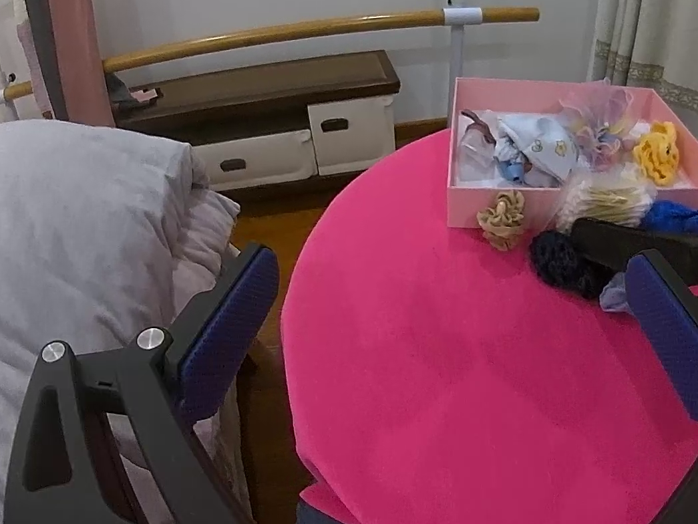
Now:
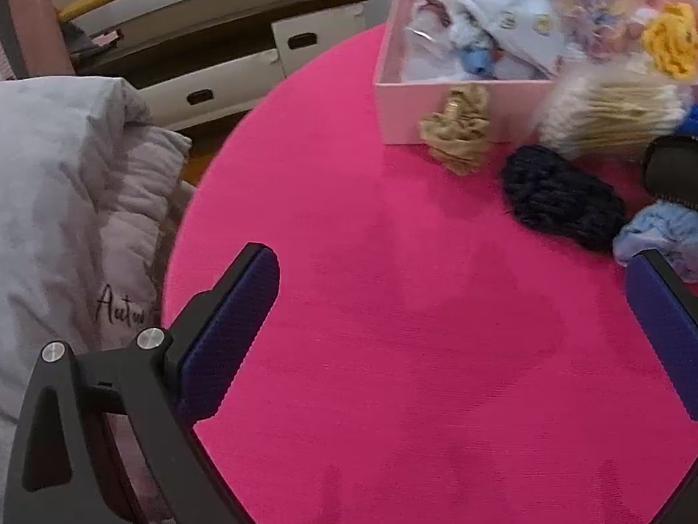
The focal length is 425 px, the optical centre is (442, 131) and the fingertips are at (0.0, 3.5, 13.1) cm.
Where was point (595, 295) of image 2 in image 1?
[591, 334]
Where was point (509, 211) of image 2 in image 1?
[535, 274]
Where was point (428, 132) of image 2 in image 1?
[484, 221]
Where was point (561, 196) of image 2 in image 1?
[568, 263]
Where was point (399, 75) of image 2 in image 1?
[455, 177]
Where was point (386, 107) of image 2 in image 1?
[452, 202]
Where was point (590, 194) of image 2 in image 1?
[586, 262]
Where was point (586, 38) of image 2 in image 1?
[590, 153]
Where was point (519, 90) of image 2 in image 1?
[543, 194]
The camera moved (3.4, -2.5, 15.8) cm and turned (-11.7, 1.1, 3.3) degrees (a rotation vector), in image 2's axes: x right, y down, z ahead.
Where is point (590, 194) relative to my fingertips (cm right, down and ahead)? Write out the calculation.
In image 1: (586, 262)
Lens distortion: too large to triangulate
Depth by eye ≈ 22.0 cm
Right of the camera ≈ 8.1 cm
Down from the camera ≈ 3.4 cm
Offset = (right, down, depth) - fingertips = (8.1, 3.4, 22.0) - (0.0, 3.5, 13.1) = (8.1, -0.1, 8.9) cm
Would closing now pinch that exact spot? no
